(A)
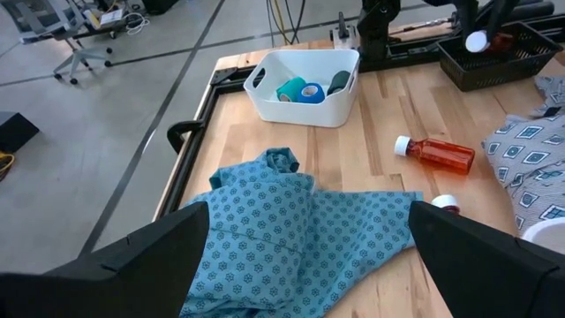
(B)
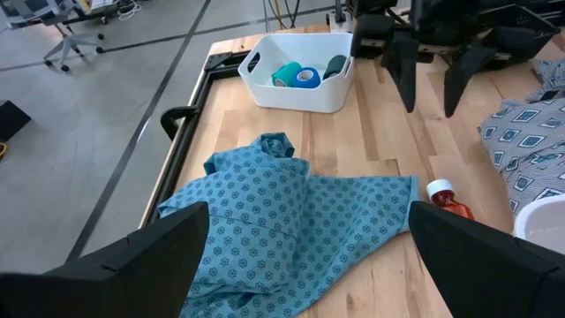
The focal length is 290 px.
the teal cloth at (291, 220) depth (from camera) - 0.337m
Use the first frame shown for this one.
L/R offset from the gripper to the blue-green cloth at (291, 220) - Left: 0.003m
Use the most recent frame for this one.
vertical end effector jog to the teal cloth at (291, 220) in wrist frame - Down: 0.124m
